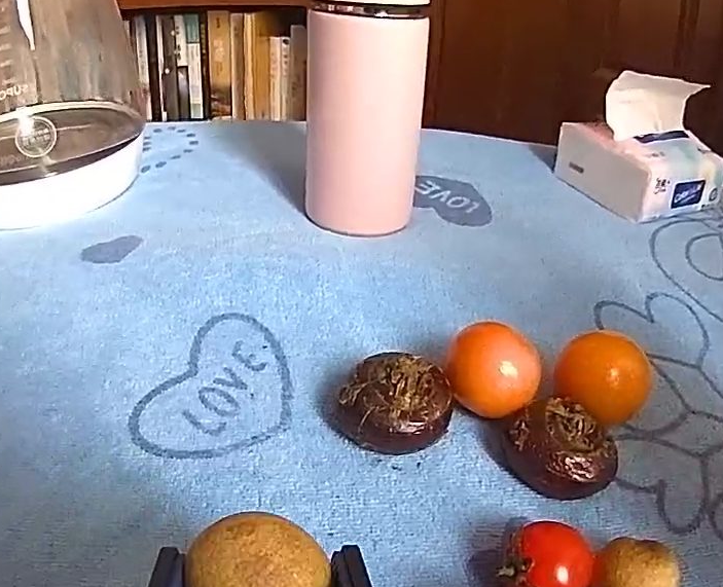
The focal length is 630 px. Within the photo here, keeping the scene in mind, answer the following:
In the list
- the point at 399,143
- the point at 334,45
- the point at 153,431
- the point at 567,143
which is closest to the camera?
the point at 153,431

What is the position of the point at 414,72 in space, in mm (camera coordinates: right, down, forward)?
(31, -118, 322)

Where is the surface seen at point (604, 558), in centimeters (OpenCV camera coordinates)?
(7.4, 7.4, 16.5)

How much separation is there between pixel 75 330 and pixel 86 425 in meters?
0.059

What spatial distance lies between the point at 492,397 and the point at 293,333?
90 millimetres

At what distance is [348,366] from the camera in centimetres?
25.0

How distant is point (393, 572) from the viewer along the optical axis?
0.171m

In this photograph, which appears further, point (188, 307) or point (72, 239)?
point (72, 239)

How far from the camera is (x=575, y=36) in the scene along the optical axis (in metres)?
1.075

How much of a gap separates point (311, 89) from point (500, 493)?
230 mm

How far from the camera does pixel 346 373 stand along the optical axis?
0.810 feet

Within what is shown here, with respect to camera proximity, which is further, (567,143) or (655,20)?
(655,20)

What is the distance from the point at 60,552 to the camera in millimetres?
159

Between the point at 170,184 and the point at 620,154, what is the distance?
31.3cm

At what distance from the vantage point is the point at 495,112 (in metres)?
1.175

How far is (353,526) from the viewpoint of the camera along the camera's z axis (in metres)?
0.185

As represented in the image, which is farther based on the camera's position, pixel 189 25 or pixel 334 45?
pixel 189 25

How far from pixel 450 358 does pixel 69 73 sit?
26.8 centimetres

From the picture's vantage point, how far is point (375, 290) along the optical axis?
30.0 centimetres

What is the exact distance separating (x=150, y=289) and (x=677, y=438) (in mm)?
242

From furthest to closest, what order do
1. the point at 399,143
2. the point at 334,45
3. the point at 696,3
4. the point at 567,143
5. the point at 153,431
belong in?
the point at 696,3
the point at 567,143
the point at 399,143
the point at 334,45
the point at 153,431

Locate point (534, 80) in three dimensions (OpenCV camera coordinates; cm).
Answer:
(33.5, -41.0, 113.2)

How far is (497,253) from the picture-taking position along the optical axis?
34.9cm
